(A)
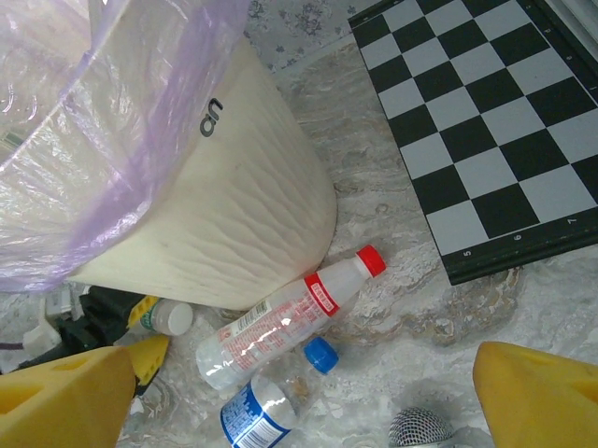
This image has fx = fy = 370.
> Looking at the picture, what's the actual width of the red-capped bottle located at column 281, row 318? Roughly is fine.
2 inches.
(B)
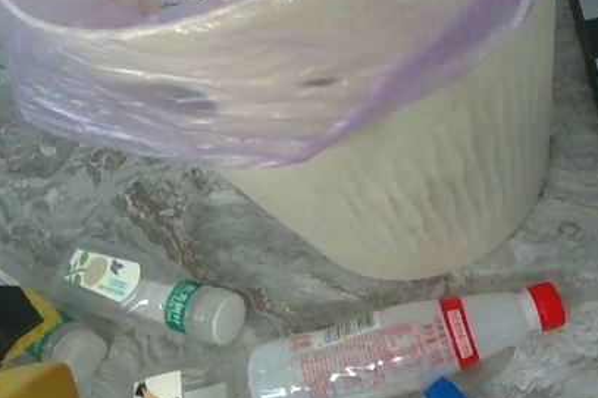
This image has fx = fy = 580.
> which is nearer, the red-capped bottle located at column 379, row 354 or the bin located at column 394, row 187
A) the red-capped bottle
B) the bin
B)
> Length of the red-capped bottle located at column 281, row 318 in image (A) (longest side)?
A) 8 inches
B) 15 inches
A)
